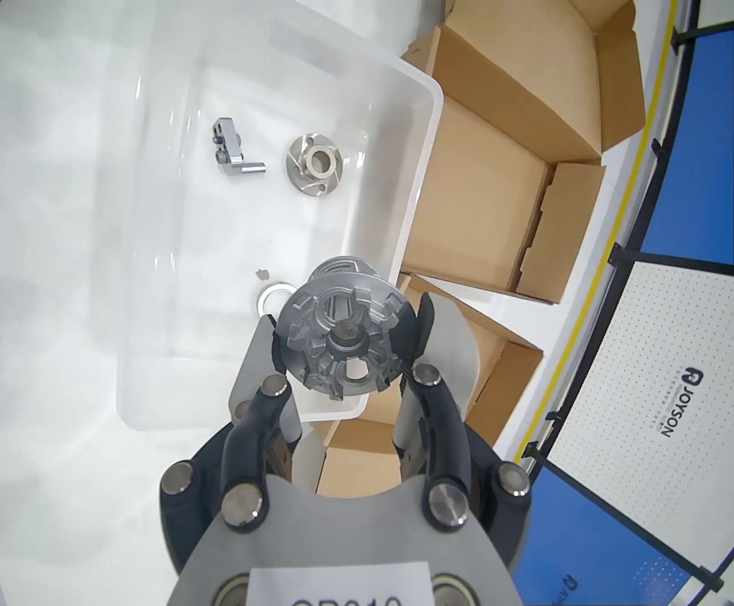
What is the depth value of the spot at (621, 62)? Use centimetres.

34.2 centimetres

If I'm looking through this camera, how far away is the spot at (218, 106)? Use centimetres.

23.7 centimetres

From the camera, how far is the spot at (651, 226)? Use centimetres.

156.0 centimetres

